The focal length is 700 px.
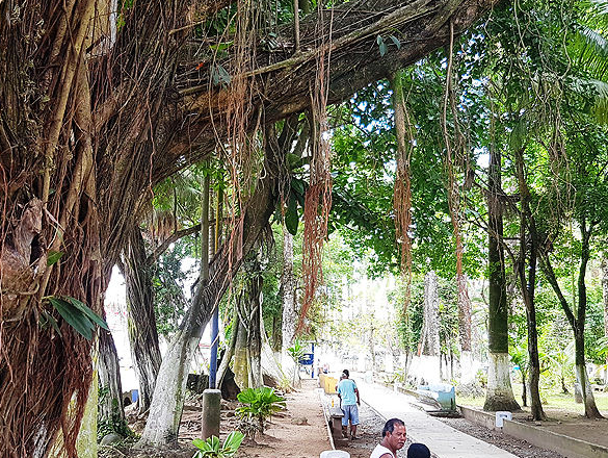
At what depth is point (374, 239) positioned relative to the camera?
10716 mm

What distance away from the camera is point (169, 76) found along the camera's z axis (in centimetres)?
363

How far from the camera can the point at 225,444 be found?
7.04 m

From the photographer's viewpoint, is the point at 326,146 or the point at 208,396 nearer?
the point at 326,146

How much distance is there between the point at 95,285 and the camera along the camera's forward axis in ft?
10.5

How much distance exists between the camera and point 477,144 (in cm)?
852

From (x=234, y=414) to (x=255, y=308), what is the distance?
3.16 meters

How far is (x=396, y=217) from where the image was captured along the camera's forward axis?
427cm

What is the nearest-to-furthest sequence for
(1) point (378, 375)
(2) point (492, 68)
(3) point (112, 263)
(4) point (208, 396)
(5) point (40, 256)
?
(5) point (40, 256) → (3) point (112, 263) → (2) point (492, 68) → (4) point (208, 396) → (1) point (378, 375)

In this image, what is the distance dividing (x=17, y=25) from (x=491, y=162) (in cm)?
907

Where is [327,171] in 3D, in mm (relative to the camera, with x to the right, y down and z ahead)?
(126, -306, 3698)

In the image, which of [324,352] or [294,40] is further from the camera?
[324,352]

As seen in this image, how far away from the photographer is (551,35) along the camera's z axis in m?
6.59

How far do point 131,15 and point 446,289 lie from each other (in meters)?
21.8

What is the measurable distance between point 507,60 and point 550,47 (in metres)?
0.58

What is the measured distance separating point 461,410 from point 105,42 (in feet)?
47.9

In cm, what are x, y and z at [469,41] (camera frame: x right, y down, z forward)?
(147, -167, 620)

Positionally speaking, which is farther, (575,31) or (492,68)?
(575,31)

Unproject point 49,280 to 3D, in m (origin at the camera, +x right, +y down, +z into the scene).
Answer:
(-1.05, 0.21, 2.92)

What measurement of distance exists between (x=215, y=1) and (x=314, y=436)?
9.06 meters

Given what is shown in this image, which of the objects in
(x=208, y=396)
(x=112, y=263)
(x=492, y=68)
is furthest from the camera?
(x=208, y=396)

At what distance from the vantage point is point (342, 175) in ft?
34.4

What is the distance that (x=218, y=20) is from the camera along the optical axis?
5.46 m
